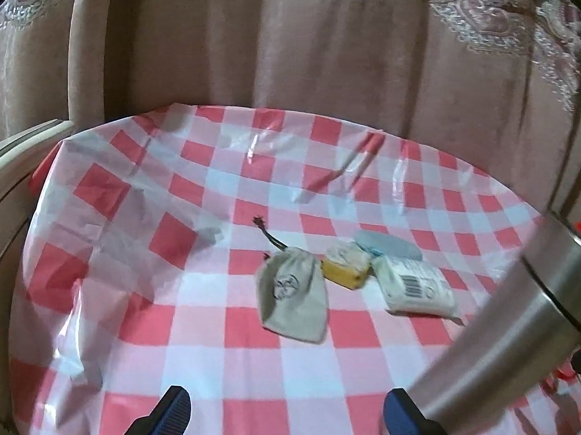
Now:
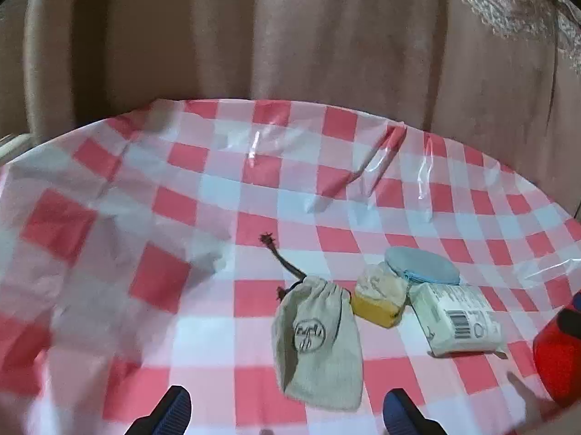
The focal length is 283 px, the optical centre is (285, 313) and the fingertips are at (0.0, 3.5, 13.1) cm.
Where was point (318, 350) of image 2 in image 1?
[292, 297]
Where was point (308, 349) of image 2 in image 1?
[284, 295]
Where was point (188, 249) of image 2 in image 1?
[195, 222]
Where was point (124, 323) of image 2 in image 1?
[144, 269]
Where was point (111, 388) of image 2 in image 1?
[128, 316]
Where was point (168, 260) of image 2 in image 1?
[180, 227]
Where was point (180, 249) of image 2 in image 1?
[189, 221]
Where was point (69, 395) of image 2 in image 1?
[95, 314]
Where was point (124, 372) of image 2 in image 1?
[139, 305]
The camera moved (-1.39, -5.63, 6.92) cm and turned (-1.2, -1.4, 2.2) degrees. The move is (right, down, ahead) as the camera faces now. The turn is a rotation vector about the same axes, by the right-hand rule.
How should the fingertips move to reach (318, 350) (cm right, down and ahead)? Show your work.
Match in image 1: (292, 297)
Lens distortion: small
Corrected for the turn = (292, 297) rotated by (1.2, 1.4, -2.2) degrees = (298, 291)
Parallax in y = 291 − 350 = -59 px
Pixels from centre = 291 − 313 = -22 px
Depth = (focal length × move down − pixels from centre × move ahead) ÷ parallax = (283 × (-5.63) − (-22) × 6.92) ÷ (-59) = (-1593.29 − (-152.24)) ÷ (-59) = -1441.05 ÷ (-59) = 24.4 cm
Right of the camera = (x − centre x) × depth ÷ focal length = (318 − 285) × 24.4 ÷ 283 = 2.8 cm
Down from the camera = (y − centre y) × depth ÷ focal length = (350 − 313) × 24.4 ÷ 283 = 3.2 cm
Offset = (right, down, depth) − fingertips = (2.8, 3.2, 24.4) − (0.0, 3.5, 13.1) = (2.8, -0.3, 11.3) cm
Would closing now pinch that exact spot? no
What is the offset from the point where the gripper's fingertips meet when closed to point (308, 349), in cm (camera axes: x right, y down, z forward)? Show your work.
Match in image 1: (284, 295)
Lens distortion: small
Corrected for the turn = (284, 295) rotated by (1.2, 1.4, -2.2) degrees = (290, 289)
Parallax in y = 289 − 349 = -60 px
Pixels from centre = 289 − 313 = -24 px
Depth = (focal length × move down − pixels from centre × move ahead) ÷ parallax = (283 × (-5.63) − (-24) × 6.92) ÷ (-60) = (-1593.29 − (-166.08)) ÷ (-60) = -1427.21 ÷ (-60) = 23.8 cm
Right of the camera = (x − centre x) × depth ÷ focal length = (308 − 285) × 23.8 ÷ 283 = 1.9 cm
Down from the camera = (y − centre y) × depth ÷ focal length = (349 − 313) × 23.8 ÷ 283 = 3.0 cm
Offset = (right, down, depth) − fingertips = (1.9, 3.0, 23.8) − (0.0, 3.5, 13.1) = (1.9, -0.5, 10.7) cm
Would closing now pinch that exact spot? no
